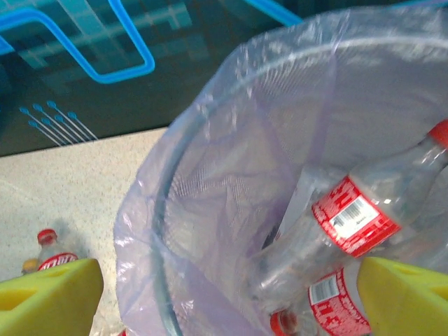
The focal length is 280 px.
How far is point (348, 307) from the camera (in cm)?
24.1
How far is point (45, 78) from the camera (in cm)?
50.9
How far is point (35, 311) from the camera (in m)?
0.062
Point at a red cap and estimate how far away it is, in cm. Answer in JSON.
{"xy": [49, 232], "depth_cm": 50.6}
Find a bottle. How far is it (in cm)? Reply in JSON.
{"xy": [379, 199], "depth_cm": 21.5}
